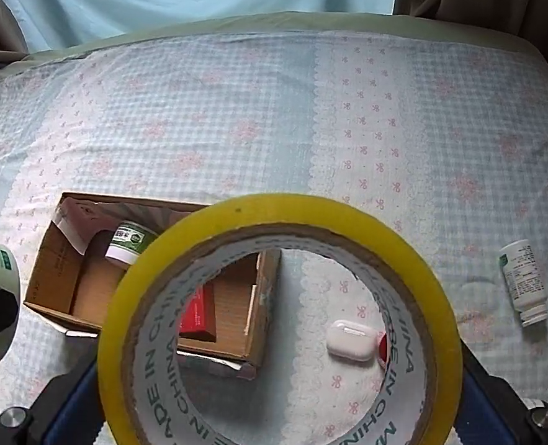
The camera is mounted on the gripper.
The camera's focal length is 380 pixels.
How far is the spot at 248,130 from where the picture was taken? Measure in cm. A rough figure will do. 61 cm.
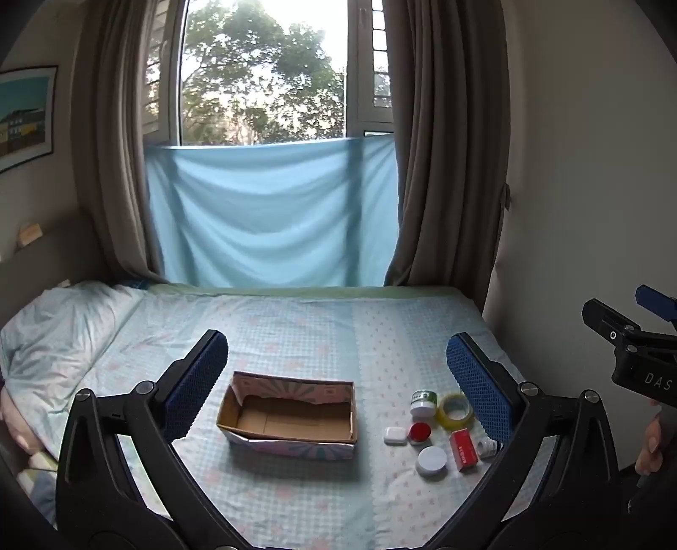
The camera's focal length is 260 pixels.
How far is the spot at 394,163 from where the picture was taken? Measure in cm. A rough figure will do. 111 cm.
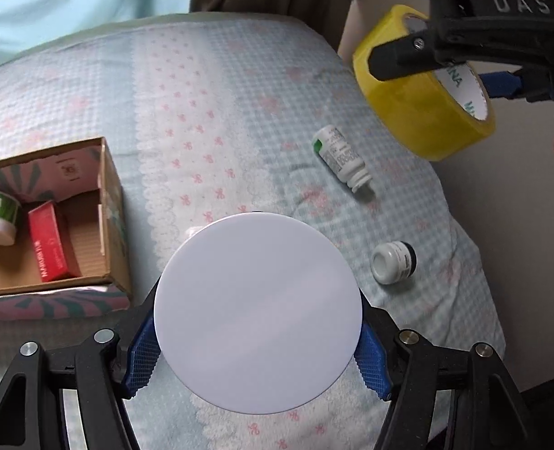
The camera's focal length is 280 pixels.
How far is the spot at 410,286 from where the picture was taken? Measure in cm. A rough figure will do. 37 cm.
